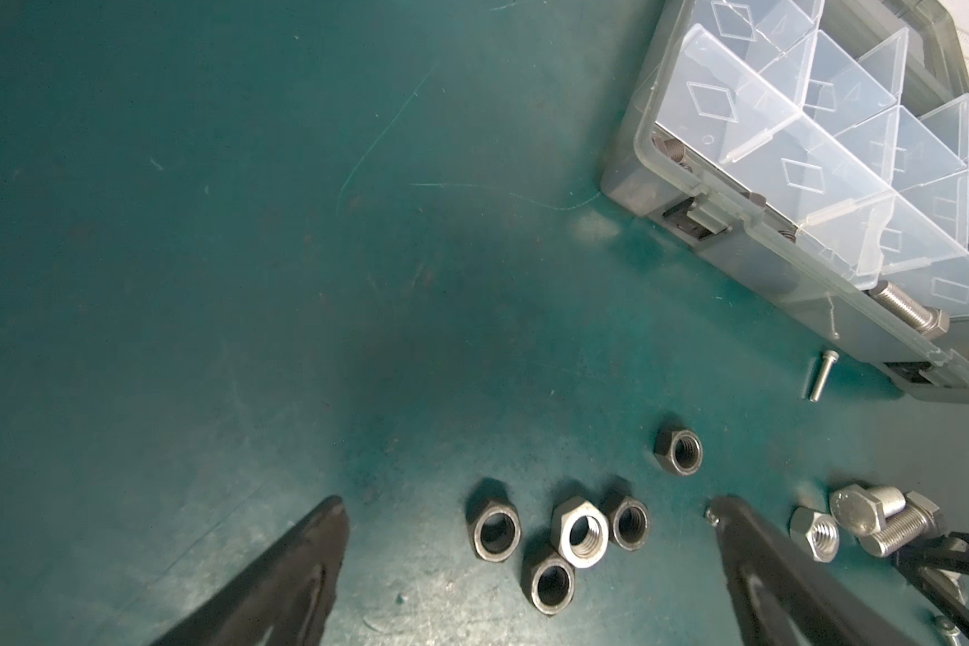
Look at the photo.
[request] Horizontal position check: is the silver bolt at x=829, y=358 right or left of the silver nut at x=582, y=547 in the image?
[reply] Right
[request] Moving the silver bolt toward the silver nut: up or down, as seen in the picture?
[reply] Down
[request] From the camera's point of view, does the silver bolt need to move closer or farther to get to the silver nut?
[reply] Closer
